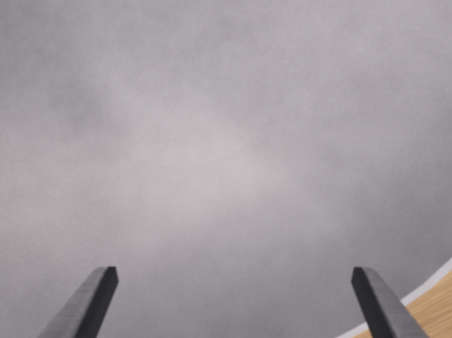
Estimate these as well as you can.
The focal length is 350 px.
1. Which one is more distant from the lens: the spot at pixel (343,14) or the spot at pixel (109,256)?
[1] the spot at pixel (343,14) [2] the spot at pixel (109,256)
[2] the spot at pixel (109,256)
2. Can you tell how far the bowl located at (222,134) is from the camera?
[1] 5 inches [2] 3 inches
[1] 5 inches
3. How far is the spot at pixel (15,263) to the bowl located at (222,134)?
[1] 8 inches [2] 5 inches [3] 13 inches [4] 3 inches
[4] 3 inches
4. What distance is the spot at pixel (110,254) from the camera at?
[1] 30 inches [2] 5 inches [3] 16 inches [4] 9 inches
[2] 5 inches
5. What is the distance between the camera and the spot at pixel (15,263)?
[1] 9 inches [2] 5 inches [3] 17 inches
[2] 5 inches
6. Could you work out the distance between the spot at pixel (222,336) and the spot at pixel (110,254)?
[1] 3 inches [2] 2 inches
[2] 2 inches
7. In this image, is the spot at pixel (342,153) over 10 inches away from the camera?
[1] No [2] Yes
[1] No
